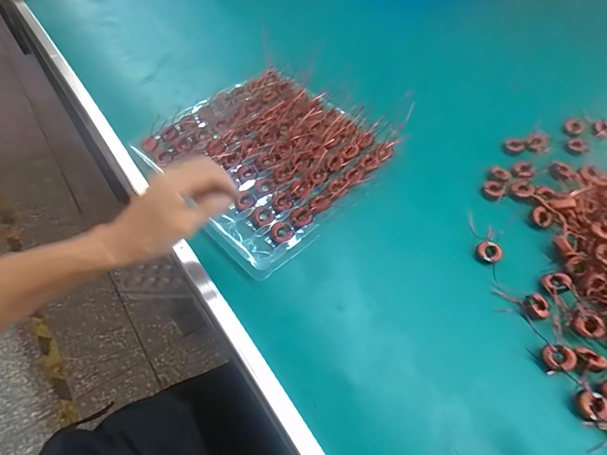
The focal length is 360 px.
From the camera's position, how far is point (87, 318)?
41.16 inches

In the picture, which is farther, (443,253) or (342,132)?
(342,132)

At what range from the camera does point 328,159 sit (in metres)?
0.50

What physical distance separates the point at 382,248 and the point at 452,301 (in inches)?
3.80

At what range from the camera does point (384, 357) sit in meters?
0.38

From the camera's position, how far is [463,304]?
0.42 metres

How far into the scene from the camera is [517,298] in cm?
42.4

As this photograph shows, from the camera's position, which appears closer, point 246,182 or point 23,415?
point 246,182

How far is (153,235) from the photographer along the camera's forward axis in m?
0.32

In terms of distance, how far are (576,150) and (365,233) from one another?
358 millimetres

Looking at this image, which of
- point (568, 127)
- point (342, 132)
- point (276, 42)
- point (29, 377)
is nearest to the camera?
point (342, 132)

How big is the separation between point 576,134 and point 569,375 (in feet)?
1.28

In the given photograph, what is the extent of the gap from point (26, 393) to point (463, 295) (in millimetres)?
1112

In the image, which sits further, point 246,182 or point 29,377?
point 29,377

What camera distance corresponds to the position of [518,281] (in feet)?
1.44

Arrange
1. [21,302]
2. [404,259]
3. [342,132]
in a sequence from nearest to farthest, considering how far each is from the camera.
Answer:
[21,302] < [404,259] < [342,132]

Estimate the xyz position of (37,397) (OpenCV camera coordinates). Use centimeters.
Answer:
(-71.6, 45.7, 92.3)

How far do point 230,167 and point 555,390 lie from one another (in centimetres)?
43.9

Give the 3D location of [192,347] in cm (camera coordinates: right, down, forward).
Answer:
(-32.6, 35.2, 103.6)

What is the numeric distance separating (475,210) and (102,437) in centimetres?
53.4

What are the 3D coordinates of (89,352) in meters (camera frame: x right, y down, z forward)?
(-0.615, 0.360, 0.995)

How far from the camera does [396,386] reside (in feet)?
1.21

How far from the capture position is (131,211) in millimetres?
332
